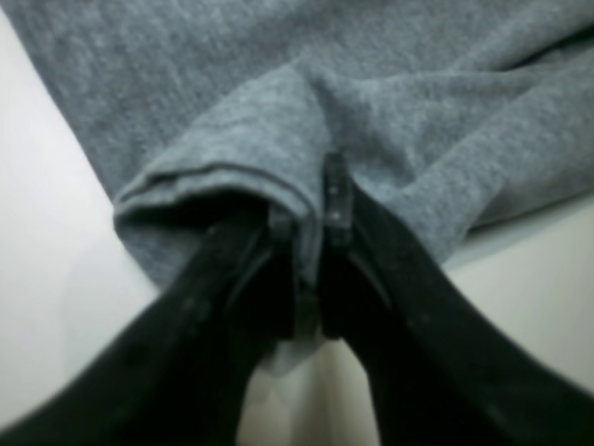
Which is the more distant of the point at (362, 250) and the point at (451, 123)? The point at (451, 123).
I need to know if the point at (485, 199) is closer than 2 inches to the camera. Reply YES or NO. NO.
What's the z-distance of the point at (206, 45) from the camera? 5.5 inches.
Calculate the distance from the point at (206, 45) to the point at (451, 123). 3.5 inches.
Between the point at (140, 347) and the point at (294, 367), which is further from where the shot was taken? The point at (294, 367).
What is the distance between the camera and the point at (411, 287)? 2.8 inches.
